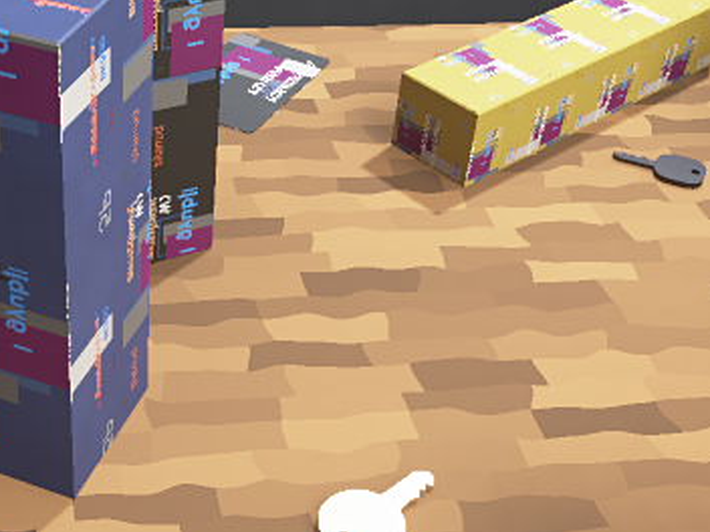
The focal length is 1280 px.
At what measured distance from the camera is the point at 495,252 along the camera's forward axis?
1.783 ft

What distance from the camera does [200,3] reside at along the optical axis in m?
0.451

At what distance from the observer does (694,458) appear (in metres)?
0.460

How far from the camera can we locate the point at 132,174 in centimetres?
38.2

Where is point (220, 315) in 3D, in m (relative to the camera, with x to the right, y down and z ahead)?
(-0.052, 0.019, 0.492)

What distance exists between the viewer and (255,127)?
601 mm

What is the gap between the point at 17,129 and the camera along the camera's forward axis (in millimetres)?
327

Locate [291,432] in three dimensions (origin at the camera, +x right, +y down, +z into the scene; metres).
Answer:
(-0.022, 0.058, 0.446)

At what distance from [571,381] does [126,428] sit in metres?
0.165

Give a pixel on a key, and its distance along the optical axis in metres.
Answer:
(370, 520), 0.415 metres

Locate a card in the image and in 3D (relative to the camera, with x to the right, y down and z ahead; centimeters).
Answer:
(261, 79), at (-4.7, -9.3, 63.7)

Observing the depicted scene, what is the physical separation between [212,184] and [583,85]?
199mm

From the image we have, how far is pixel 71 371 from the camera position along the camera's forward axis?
14.80 inches

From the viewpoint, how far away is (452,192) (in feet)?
1.890
